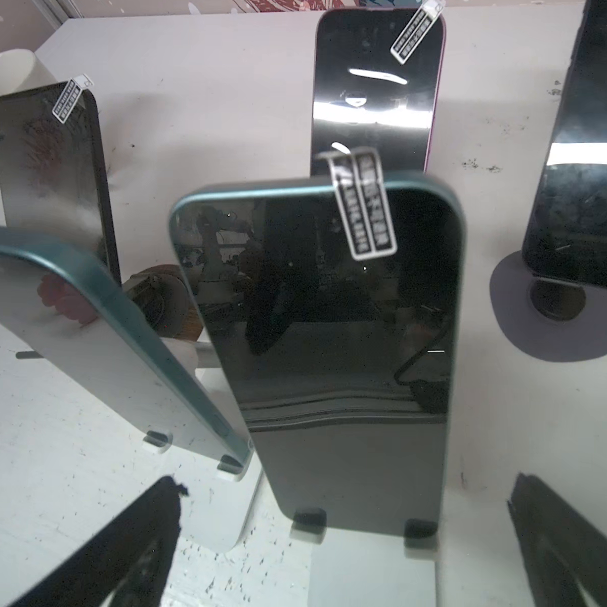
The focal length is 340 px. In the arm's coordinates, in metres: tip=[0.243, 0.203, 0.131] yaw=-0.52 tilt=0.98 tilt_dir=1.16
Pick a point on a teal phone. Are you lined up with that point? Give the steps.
Teal phone: at (339, 342)
Where the gripper would land if it went straight down: (364, 494)
Error right in the picture ≈ 0.001 m
Error up in the picture ≈ 0.035 m
Picture right, in the arm's axes = (cos(yaw), sin(yaw)) = (cos(-0.52), sin(-0.52)) = (0.868, -0.497)
Picture up, in the arm's axes = (-sin(yaw), cos(yaw)) = (0.497, 0.868)
Move = error right × picture right + error up × picture up = 0.001 × (0.868, -0.497) + 0.035 × (0.497, 0.868) = (0.018, 0.030) m
Goal = tip + move = (0.243, 0.203) + (0.018, 0.030) = (0.261, 0.233) m
Length of the move = √(0.018² + 0.030²) = 0.035 m
Lined up (within 0.02 m)? 0.035 ≥ 0.02, so no
